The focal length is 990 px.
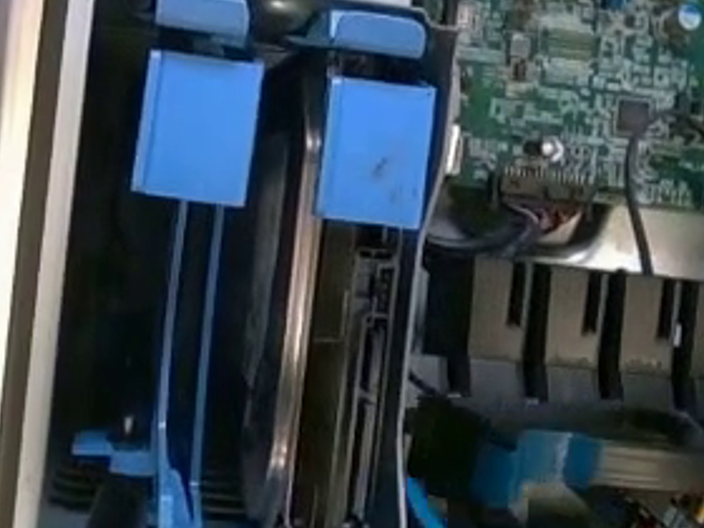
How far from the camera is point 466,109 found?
333mm

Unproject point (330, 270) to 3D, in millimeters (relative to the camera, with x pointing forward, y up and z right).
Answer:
(189, -1, -4)

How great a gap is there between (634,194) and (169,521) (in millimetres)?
189

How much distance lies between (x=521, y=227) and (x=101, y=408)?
0.167 m

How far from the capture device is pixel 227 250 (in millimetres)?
221

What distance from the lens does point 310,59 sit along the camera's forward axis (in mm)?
189

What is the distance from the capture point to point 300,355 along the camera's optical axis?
0.191m

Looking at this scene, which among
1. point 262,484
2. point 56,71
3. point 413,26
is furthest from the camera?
point 262,484

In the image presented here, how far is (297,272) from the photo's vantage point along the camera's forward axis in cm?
18.9

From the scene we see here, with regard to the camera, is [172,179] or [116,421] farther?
[116,421]

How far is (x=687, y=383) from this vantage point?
27.3 centimetres

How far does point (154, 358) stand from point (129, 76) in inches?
2.50

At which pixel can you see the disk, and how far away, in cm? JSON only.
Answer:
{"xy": [338, 348], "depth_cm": 19.2}

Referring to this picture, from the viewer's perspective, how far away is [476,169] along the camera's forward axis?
0.335 m

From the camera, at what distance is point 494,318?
0.260 m

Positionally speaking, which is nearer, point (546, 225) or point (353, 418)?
point (353, 418)

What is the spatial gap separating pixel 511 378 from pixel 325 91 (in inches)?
4.27

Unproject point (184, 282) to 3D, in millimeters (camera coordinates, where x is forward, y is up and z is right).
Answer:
(211, -4, -36)
